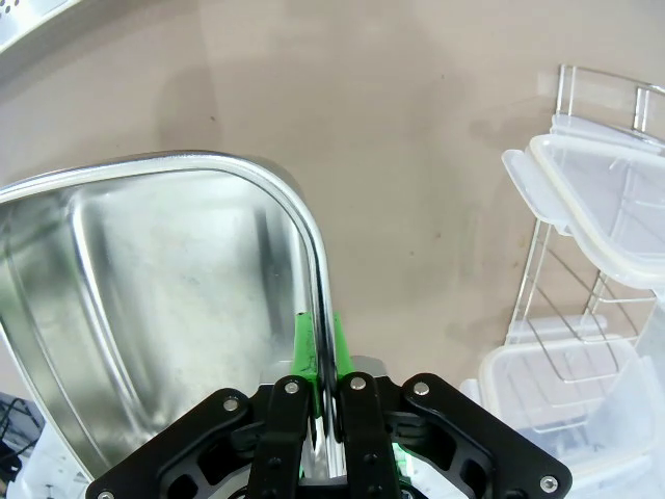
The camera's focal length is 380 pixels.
Query: Estimate the camera's range to pixel column 319, row 203.
Options: 86.7 cm | 49.6 cm | 28.4 cm | 151.6 cm
Result: 28.4 cm
Query: How much distance lies between pixel column 435, row 47 and pixel column 159, row 77, point to point?
Options: 20.6 cm | 13.9 cm
Result: 20.6 cm
Query: depth of pixel column 591, row 151
Options: 24.3 cm | 115.8 cm | 53.1 cm
Result: 24.3 cm
